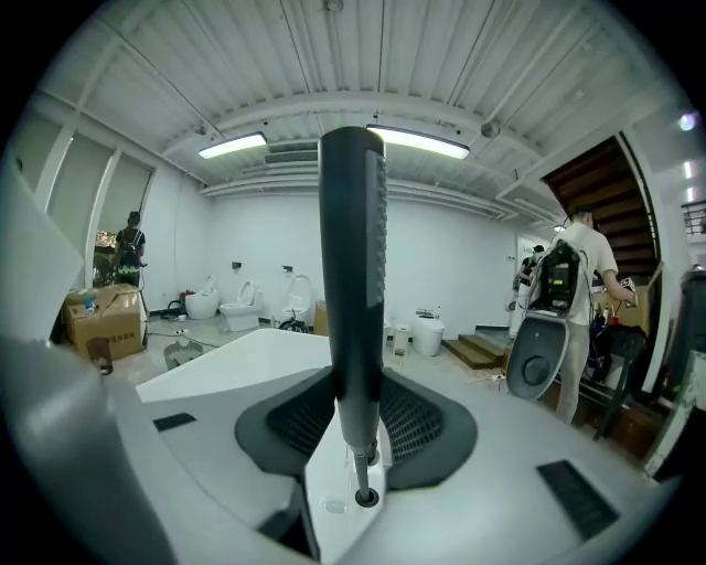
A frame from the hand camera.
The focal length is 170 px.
The distance from the camera to the spot at pixel (x=403, y=350) comes out to 8 ft.
The real-world distance between the spot at pixel (x=471, y=337) and the spot at pixel (x=293, y=166) is approximately 16 ft.
The range from the camera to the spot at pixel (x=471, y=337) is 10 ft.
